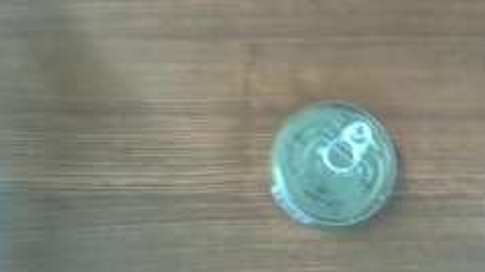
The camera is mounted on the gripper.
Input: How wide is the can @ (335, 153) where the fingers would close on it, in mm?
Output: 77mm
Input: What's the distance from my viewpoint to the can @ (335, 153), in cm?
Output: 40.1cm
